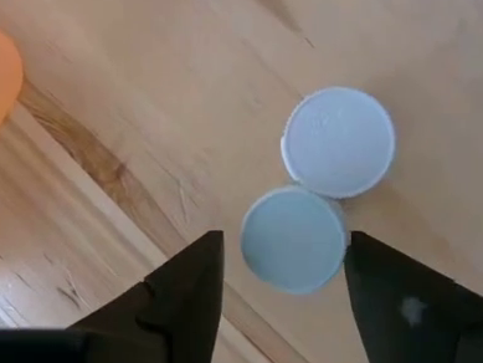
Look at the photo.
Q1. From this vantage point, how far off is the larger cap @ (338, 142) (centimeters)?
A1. 9.7 centimetres.

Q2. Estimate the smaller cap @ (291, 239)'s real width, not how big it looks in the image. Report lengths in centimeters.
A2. 2.6 centimetres.

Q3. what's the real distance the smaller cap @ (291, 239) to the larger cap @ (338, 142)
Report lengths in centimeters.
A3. 2.6 centimetres.

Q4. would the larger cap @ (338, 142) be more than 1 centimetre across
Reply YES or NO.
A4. YES.

